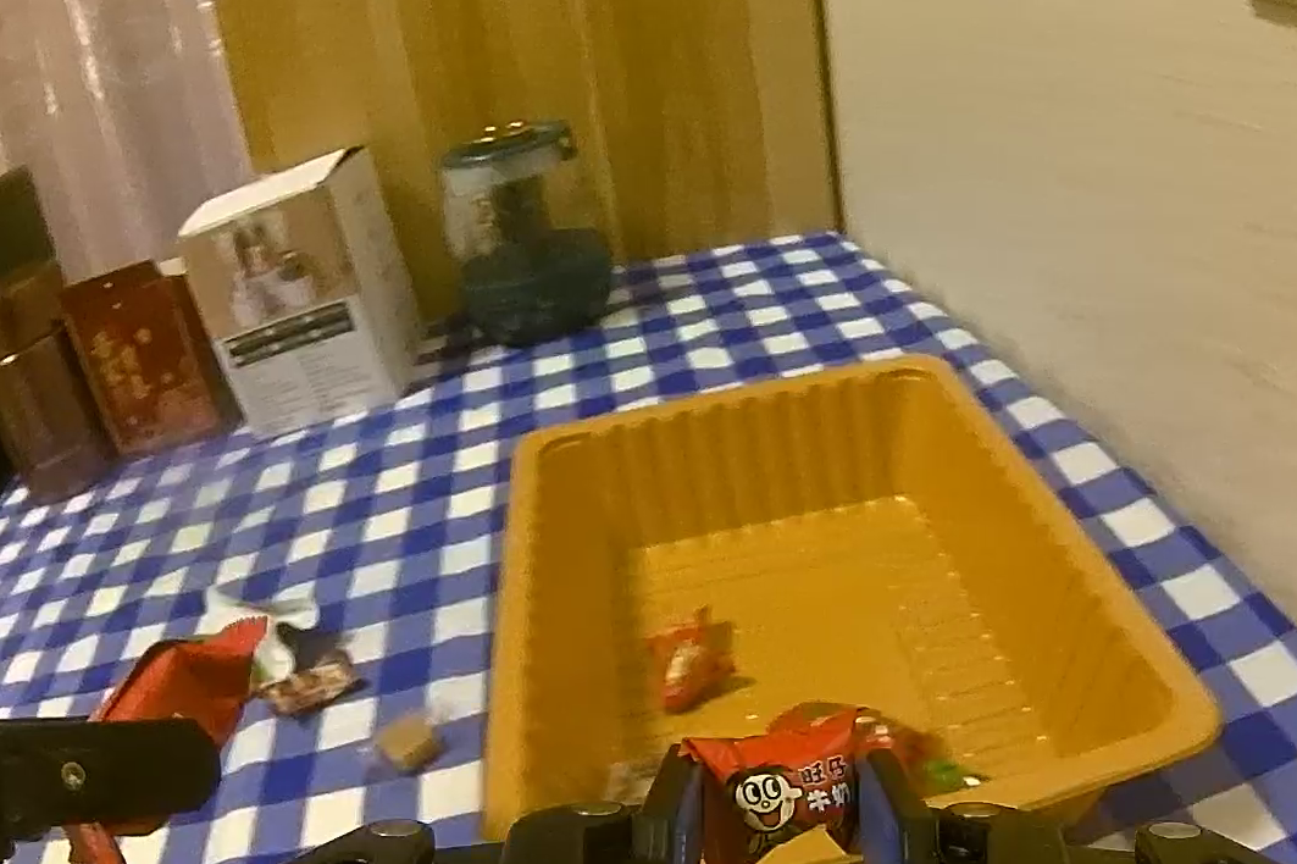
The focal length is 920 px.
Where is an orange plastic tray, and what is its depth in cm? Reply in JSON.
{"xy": [888, 558], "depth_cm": 42.8}
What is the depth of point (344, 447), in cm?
60.3
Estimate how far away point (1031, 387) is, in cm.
55.3
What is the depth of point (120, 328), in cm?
58.2
